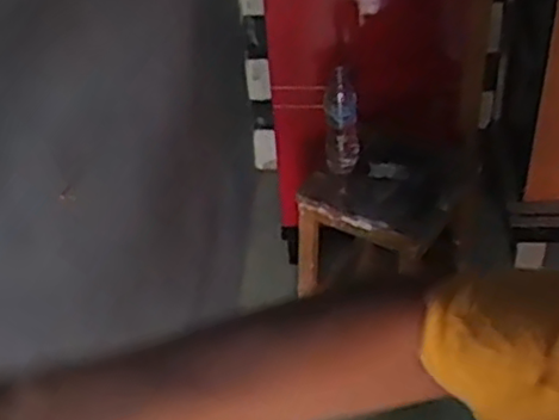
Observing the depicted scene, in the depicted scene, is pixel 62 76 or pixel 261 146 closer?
pixel 62 76

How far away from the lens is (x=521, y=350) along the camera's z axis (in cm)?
34.5

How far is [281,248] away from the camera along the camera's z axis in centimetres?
225.3

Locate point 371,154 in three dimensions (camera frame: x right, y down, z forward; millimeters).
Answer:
(179, -108, 1521)

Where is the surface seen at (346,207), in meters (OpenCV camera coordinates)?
(0.127, -0.006, 1.482)

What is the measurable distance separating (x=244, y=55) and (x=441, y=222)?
37.79 inches

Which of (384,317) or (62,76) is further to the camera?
(62,76)

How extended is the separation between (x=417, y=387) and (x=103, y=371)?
17.4cm

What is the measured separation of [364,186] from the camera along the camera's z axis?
147.2 centimetres

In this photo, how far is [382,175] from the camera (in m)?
1.476

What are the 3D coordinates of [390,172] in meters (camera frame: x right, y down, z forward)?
(0.210, -0.071, 1.476)

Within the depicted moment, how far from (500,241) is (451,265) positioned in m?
0.156

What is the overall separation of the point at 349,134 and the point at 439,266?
1.378 ft

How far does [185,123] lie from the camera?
5.182 feet

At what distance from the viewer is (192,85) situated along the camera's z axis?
1750mm

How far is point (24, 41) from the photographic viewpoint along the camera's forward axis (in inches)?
32.30

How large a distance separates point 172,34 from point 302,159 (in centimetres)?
44.2

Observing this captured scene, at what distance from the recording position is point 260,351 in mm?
400

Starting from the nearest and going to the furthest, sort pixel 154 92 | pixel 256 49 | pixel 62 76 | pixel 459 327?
pixel 459 327 → pixel 62 76 → pixel 154 92 → pixel 256 49

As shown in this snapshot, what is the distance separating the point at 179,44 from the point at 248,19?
0.537 m

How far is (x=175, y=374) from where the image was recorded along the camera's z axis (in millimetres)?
381

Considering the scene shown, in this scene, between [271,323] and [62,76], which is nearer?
[271,323]

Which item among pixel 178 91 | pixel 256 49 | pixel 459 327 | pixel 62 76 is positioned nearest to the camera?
pixel 459 327
